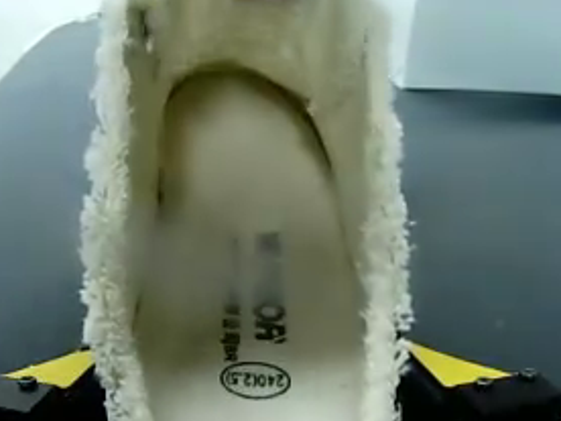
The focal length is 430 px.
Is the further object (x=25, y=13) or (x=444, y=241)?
(x=25, y=13)

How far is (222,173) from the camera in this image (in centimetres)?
14.0

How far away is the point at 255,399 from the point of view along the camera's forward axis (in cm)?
9.9

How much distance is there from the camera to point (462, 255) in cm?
18.8

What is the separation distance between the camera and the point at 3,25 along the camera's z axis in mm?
1201

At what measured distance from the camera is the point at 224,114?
147mm

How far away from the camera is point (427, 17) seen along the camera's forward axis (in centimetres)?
33.4

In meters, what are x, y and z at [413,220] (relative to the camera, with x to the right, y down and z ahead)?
(0.067, 0.005, 0.209)

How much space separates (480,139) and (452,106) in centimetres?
6.3

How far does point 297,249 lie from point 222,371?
0.146ft

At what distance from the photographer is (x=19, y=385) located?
0.240 ft

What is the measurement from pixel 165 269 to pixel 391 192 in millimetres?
68

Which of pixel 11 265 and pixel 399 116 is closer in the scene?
pixel 11 265

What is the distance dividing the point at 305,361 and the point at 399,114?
257 mm

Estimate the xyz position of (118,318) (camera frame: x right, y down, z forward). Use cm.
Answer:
(-3.6, 2.4, 8.9)

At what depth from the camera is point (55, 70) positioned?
1.234 ft

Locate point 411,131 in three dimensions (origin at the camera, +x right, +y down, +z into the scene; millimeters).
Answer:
(94, -57, 296)

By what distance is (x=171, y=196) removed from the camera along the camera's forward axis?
0.444ft

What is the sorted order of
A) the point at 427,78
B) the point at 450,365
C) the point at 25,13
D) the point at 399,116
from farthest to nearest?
the point at 25,13 > the point at 427,78 > the point at 399,116 > the point at 450,365

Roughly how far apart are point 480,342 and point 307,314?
0.253 ft

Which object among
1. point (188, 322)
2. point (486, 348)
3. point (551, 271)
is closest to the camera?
point (188, 322)

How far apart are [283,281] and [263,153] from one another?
0.146 feet

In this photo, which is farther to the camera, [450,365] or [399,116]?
[399,116]
